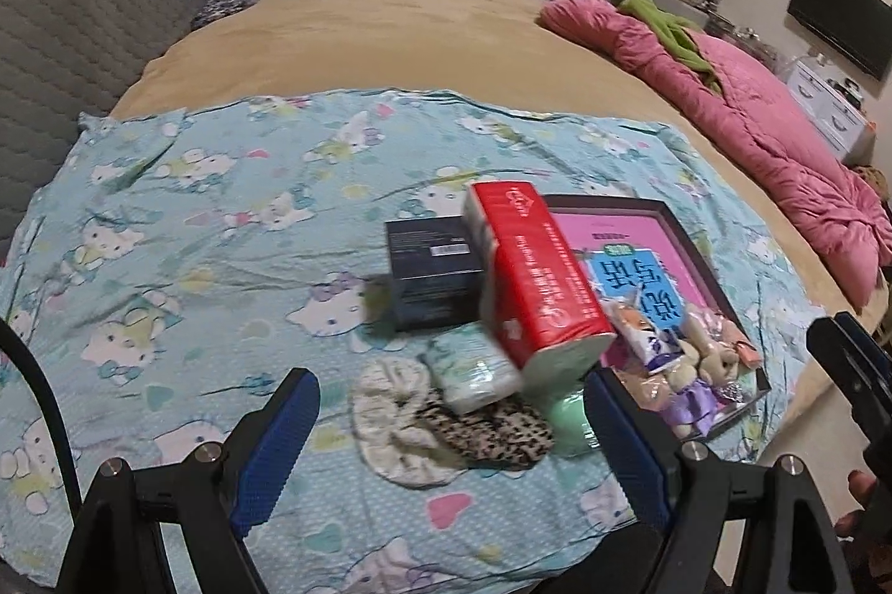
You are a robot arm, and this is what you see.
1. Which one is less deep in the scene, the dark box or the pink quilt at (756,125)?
dark box
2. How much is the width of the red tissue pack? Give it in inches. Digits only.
3.5
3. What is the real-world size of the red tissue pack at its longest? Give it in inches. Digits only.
8.0
